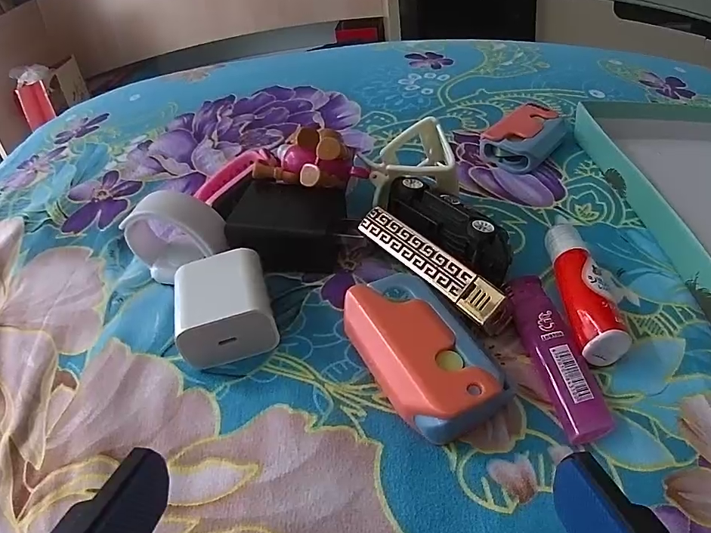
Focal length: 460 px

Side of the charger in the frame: left.
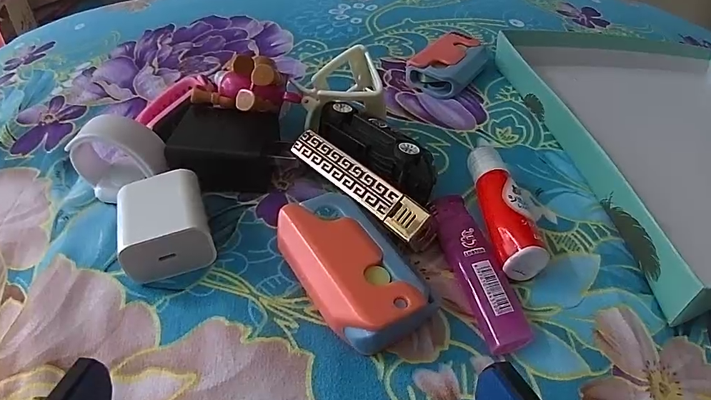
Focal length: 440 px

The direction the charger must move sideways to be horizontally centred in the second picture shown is right.
